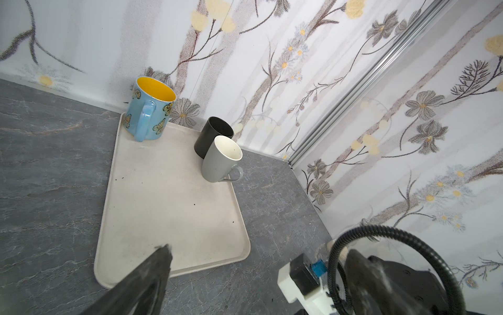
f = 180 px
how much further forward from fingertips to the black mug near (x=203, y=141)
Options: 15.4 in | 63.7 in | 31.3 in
15.4 in

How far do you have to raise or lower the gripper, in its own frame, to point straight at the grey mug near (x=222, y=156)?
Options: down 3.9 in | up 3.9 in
down 3.9 in

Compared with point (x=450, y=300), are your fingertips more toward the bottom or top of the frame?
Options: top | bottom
top

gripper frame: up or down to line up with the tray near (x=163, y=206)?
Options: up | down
down

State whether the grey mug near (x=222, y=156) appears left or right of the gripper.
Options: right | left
left

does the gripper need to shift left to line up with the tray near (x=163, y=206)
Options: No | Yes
Yes

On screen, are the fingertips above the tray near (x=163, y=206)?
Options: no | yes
no

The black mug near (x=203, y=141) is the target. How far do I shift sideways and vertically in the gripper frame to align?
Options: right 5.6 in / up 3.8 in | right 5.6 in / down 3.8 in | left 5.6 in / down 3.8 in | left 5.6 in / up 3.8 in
left 5.6 in / down 3.8 in

